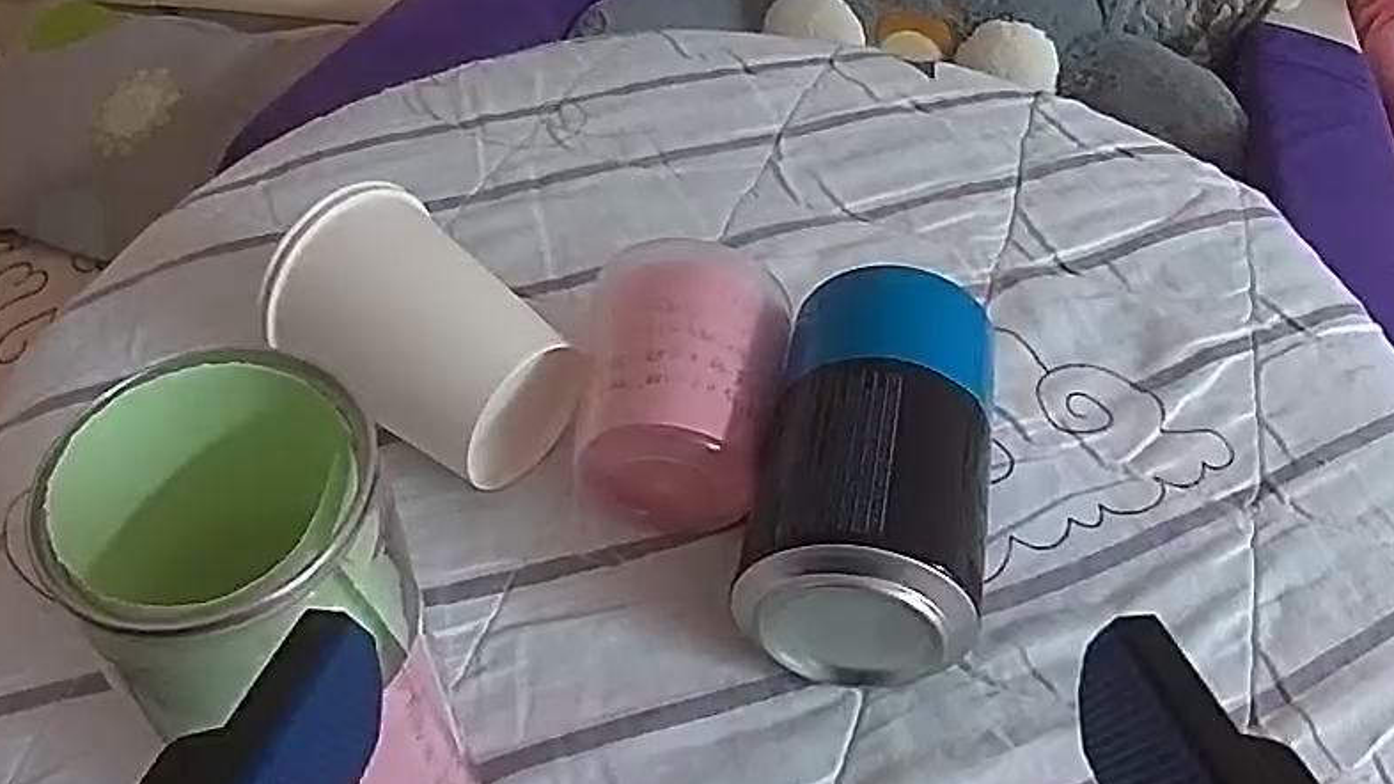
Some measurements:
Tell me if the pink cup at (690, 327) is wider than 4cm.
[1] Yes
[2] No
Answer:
[1]
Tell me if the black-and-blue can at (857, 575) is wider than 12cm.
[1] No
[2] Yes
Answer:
[1]
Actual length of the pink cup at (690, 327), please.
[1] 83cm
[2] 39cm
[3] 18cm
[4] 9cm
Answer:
[4]
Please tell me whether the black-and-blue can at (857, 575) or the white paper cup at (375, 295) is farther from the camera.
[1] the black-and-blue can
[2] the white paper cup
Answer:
[2]
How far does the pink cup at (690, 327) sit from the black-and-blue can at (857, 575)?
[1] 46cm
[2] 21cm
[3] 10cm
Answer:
[3]
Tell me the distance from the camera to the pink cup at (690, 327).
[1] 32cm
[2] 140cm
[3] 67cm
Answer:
[1]
